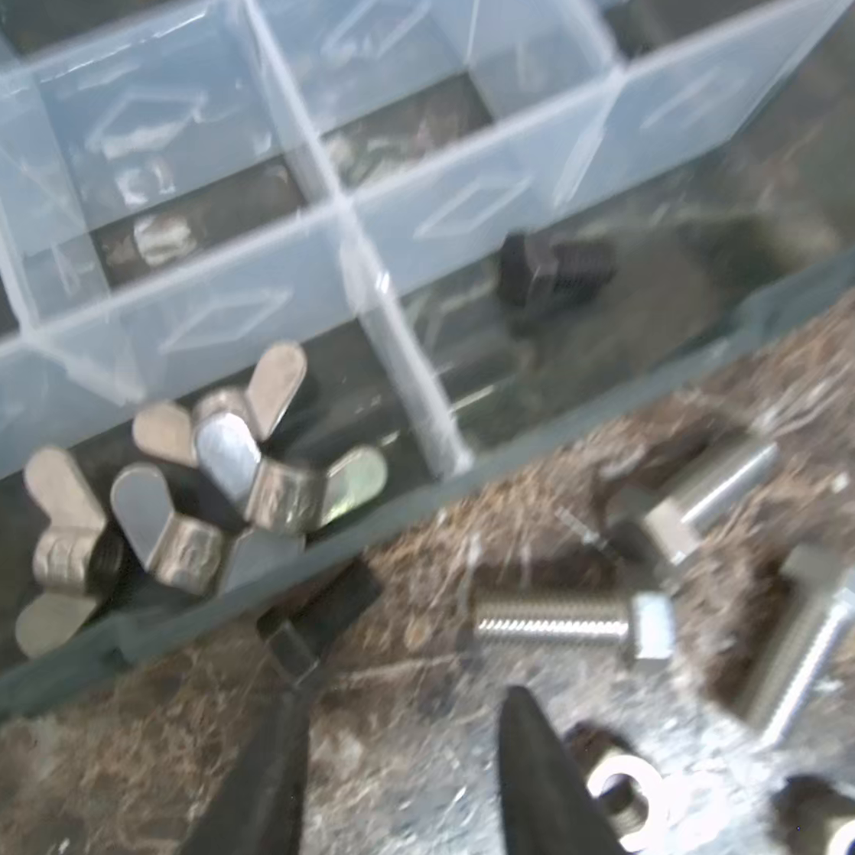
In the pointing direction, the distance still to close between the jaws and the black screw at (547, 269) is 89 millimetres.
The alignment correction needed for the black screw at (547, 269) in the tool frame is 42 millimetres right and 58 millimetres up.
